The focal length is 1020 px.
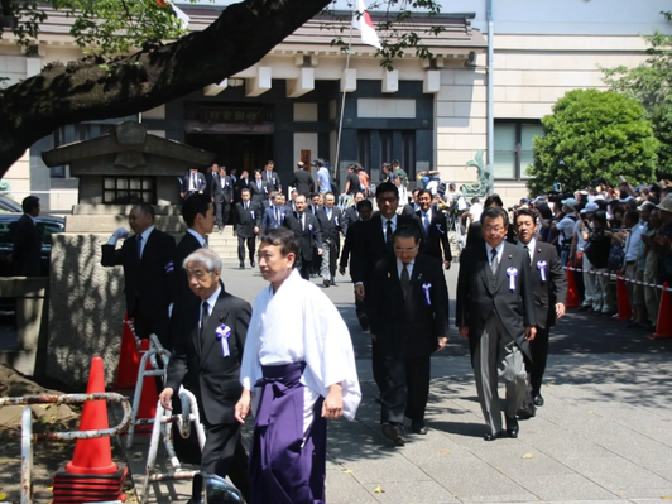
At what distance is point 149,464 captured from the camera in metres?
6.11

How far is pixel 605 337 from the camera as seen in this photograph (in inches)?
554

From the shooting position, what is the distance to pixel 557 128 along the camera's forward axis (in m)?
29.1

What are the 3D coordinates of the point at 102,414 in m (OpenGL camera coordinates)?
(-1.52, -1.07, -6.71)

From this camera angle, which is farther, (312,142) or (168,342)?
(312,142)

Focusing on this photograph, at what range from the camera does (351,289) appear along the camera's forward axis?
19701mm

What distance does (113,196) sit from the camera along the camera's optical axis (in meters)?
10.9

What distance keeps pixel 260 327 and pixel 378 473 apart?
239 centimetres

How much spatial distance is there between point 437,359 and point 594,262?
538 centimetres

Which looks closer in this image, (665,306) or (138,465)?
(138,465)

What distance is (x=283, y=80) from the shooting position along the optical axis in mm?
33728

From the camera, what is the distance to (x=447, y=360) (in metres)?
12.2

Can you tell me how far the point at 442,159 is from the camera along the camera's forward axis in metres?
33.4

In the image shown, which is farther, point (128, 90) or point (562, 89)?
point (562, 89)

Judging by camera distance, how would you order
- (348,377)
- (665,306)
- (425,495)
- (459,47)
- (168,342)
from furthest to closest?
(459,47) → (665,306) → (168,342) → (425,495) → (348,377)

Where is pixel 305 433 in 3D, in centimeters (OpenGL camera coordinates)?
(-16, -95, -532)

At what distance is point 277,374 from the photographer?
5343 millimetres

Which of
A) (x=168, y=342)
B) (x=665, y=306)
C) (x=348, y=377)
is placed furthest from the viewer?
(x=665, y=306)

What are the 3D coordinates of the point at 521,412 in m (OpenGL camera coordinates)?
(1.65, -1.43, -9.06)

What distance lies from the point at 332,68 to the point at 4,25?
22.7m

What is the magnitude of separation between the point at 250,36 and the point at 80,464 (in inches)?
154

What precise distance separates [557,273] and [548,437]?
180cm

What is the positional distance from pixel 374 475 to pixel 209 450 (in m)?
1.76
